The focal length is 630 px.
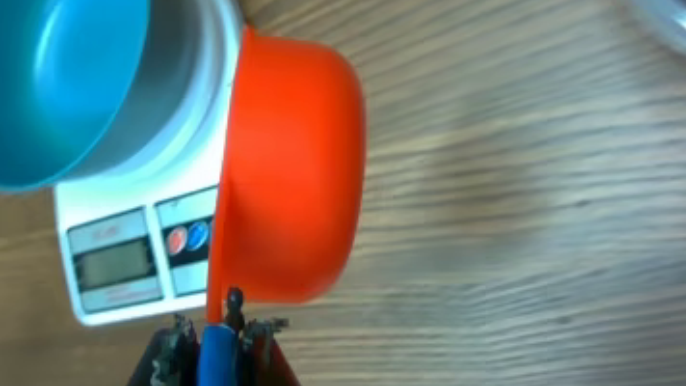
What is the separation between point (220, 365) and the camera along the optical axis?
78mm

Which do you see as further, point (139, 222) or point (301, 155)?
point (139, 222)

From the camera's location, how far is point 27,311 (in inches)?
16.62

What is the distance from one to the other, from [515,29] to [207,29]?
6.17 inches

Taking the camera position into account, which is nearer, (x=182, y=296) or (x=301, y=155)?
(x=301, y=155)

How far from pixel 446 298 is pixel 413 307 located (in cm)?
1.7

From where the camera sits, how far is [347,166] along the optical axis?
123mm

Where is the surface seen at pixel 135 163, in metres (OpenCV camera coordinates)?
(-0.116, -0.016, 0.339)

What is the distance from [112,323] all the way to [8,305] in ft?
0.366

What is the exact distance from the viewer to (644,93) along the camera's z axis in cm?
29.0

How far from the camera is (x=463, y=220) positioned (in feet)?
1.034

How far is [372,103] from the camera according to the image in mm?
335

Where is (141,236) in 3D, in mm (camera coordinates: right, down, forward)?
(-120, 26, 362)

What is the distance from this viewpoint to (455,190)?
31.7 centimetres

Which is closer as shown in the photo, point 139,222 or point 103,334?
point 139,222

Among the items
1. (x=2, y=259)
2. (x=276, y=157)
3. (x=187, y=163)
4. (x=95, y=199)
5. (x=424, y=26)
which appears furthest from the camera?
(x=2, y=259)

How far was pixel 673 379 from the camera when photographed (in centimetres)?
28.2

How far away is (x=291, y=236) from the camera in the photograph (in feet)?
0.394

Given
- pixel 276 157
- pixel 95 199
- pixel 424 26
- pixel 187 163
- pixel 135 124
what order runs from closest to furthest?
pixel 276 157 → pixel 135 124 → pixel 424 26 → pixel 187 163 → pixel 95 199

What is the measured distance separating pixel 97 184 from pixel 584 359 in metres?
0.274

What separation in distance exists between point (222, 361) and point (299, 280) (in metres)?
0.048

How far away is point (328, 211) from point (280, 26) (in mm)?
260

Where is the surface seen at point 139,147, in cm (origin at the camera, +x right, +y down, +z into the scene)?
(-10.8, -2.4, 32.1)
